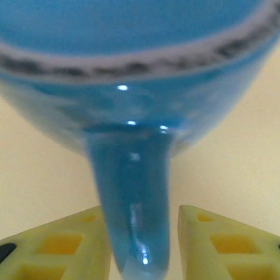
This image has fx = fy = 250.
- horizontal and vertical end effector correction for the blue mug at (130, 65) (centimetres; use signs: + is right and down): [-0.8, -4.2]
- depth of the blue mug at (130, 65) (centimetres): 12.7
